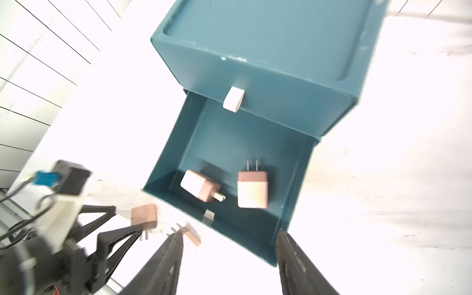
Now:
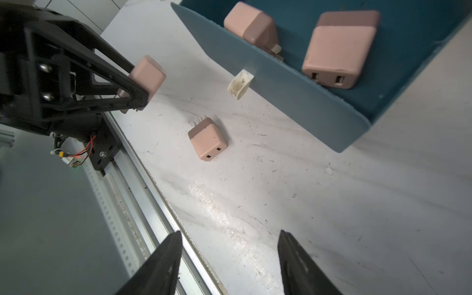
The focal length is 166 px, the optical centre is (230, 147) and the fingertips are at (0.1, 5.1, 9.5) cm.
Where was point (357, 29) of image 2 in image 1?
[259, 183]
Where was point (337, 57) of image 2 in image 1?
[253, 200]
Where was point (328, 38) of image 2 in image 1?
[246, 189]
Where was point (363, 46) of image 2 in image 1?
[264, 192]
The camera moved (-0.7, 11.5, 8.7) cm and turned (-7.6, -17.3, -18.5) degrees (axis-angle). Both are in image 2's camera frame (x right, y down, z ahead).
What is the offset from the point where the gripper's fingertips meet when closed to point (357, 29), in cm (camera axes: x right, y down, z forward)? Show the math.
In image 1: (259, 183)
Lens distortion: small
With the camera's turn undone = (259, 183) rotated by (7.6, 17.3, 18.5) degrees = (302, 179)
Disparity in y = 179 - 29 = 150 px
Pixels from centre = 179 - 147 = 32 px
Depth = (focal length * move down - pixels from centre * move ahead) / disparity = (166 * 11.5 - 32 * 8.7) / 150 = (1909 - 278.4) / 150 = 1630.6 / 150 = 10.9 cm
Right of the camera ~ 8.4 cm
Down from the camera ~ -7.3 cm
From the fingertips = (right, down, depth) - fingertips = (8.4, -7.3, 10.9) - (0.1, 5.1, 9.5) = (8.3, -12.4, 1.4) cm
Between the fingers? no
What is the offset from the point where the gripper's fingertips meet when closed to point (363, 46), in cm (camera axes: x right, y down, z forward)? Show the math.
In image 1: (264, 192)
Lens distortion: small
With the camera's turn undone = (264, 192) rotated by (7.6, 17.3, 18.5) degrees = (304, 190)
Disparity in y = 190 - 46 = 144 px
Pixels from centre = 190 - 147 = 43 px
Depth = (focal length * move down - pixels from centre * move ahead) / disparity = (166 * 11.5 - 43 * 8.7) / 144 = (1909 - 374.1) / 144 = 1534.9 / 144 = 10.7 cm
Right of the camera ~ 8.6 cm
Down from the camera ~ -6.1 cm
From the fingertips = (right, down, depth) - fingertips = (8.6, -6.1, 10.7) - (0.1, 5.1, 9.5) = (8.5, -11.2, 1.2) cm
Between the fingers? no
